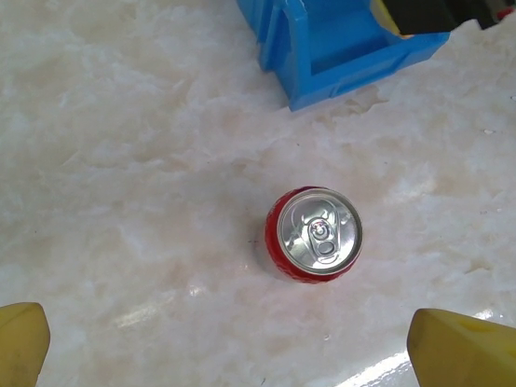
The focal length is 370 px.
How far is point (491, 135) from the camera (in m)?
0.369
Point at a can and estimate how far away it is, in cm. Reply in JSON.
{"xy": [312, 226], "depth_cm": 23.1}
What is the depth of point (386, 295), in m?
0.333
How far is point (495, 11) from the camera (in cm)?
18.9
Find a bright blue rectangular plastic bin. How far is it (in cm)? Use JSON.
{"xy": [325, 46], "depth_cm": 38.6}
